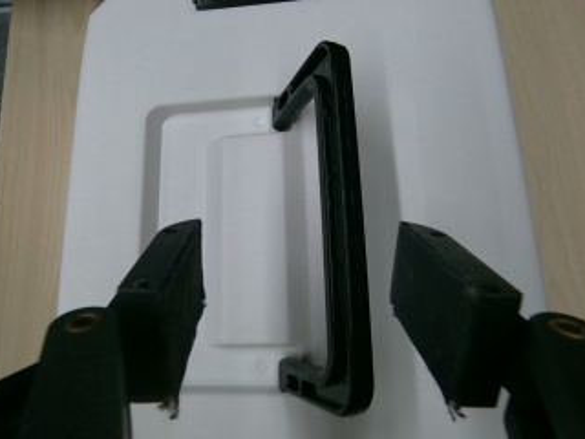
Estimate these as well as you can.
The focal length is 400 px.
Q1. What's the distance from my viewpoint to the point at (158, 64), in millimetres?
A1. about 165mm

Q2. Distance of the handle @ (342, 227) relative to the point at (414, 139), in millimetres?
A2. about 63mm

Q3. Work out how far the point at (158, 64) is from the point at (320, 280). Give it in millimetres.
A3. about 113mm

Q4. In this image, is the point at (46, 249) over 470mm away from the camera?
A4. no

